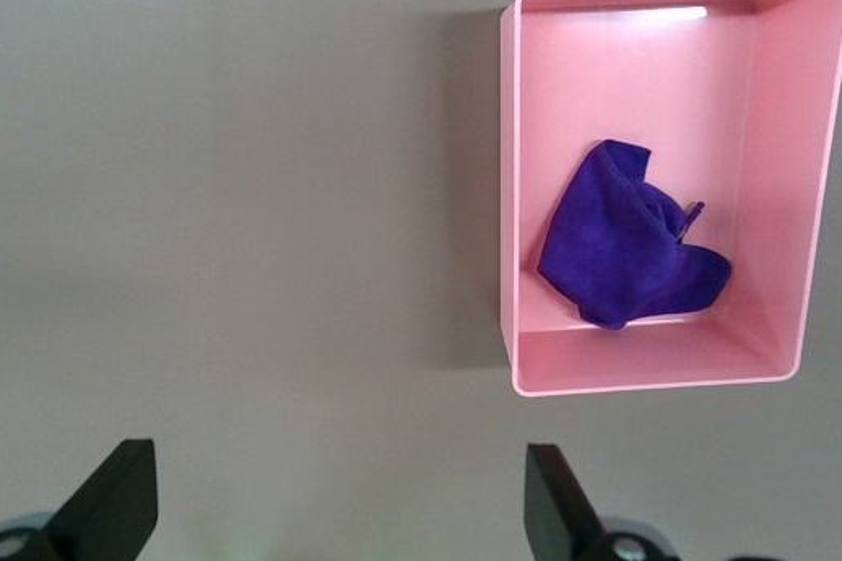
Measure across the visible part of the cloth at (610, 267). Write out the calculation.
Real size ≈ 13.0 cm
Endpoints: (574, 304), (675, 203)
Apparent size = √((675 - 574)² + (304 - 203)²) = 143 px
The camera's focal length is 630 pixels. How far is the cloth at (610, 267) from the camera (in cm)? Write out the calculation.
Distance from the camera = focal length · real size / apparent size = 630 · 13.0 / 143 = 57.3 cm
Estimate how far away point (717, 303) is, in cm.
61.2
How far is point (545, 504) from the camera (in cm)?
12.8
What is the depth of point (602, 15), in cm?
53.5
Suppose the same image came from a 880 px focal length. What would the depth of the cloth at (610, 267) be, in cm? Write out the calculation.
Distance from the camera = focal length · real size / apparent size = 880 · 13.0 / 143 = 80.0 cm
